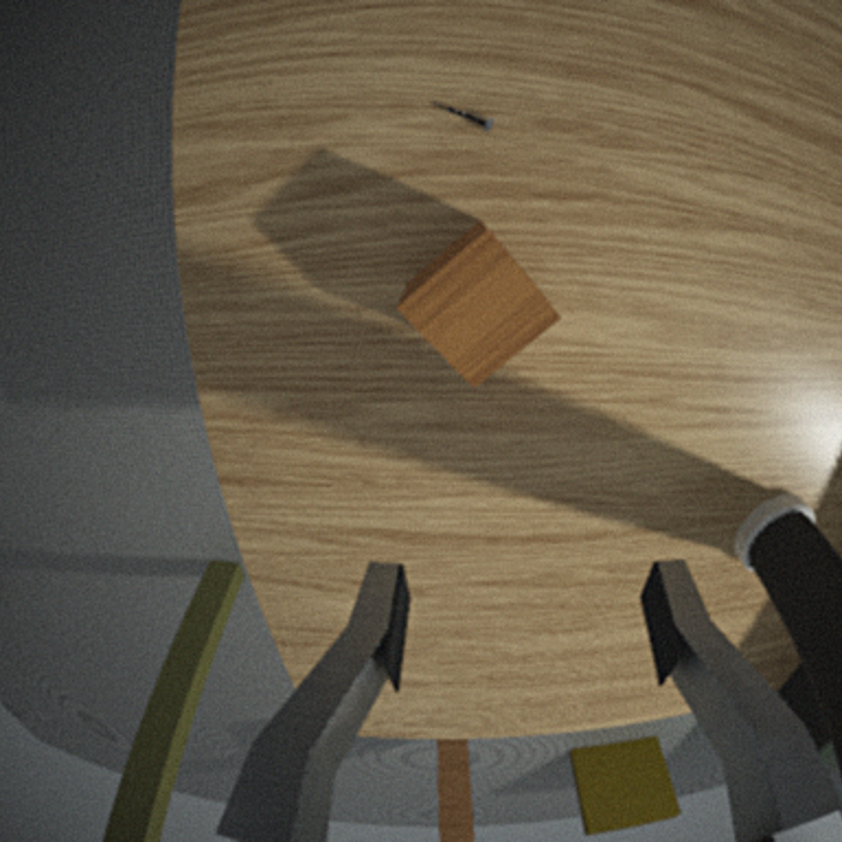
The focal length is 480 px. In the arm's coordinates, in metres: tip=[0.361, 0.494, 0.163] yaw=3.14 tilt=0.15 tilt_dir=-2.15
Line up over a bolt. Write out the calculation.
Bolt: pixel (474, 119)
Going straight down, the gripper lands at: (487, 364)
Gap right in the picture ≈ -0.004 m
Gap up in the picture ≈ 0.135 m
Picture right, in the arm's axes = (cos(yaw), sin(yaw)) = (cos(3.14), sin(3.14)) = (-1.000, 0.002)
Picture up, in the arm's axes = (-sin(yaw), cos(yaw)) = (-0.002, -1.000)
Move = gap right × picture right + gap up × picture up = -0.004 × (-1.000, 0.002) + 0.135 × (-0.002, -1.000) = (0.004, -0.135) m
Goal = tip + move = (0.361, 0.494) + (0.004, -0.135) = (0.365, 0.359) m
Length of the move = √(0.004² + (-0.135)²) = 0.135 m
Lined up before moving (within 0.02 m)? 0.135 ≥ 0.02, so no
